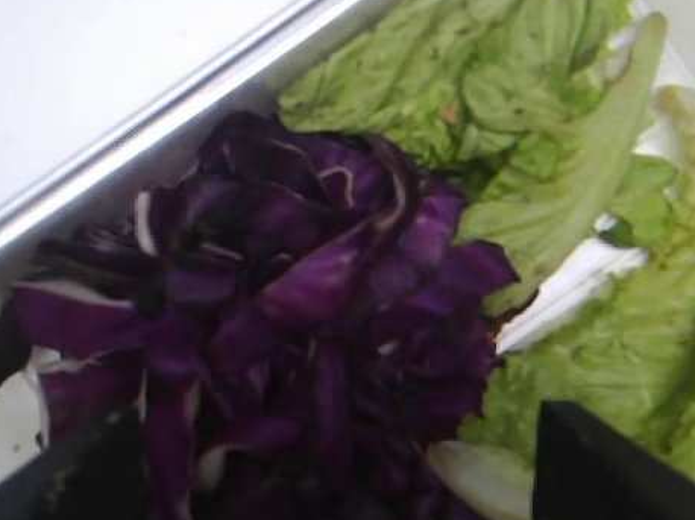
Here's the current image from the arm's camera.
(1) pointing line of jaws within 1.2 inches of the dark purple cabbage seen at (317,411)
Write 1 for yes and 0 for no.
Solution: 1
